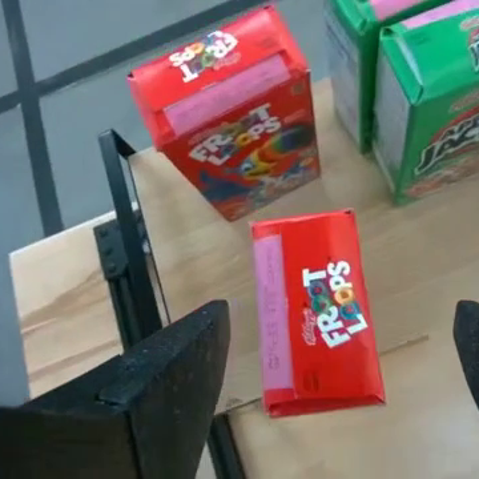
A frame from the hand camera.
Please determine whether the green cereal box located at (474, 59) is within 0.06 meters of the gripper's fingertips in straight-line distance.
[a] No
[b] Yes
a
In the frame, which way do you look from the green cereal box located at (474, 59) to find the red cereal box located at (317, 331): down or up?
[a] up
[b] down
b
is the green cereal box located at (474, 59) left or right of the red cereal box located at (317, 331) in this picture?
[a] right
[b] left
a
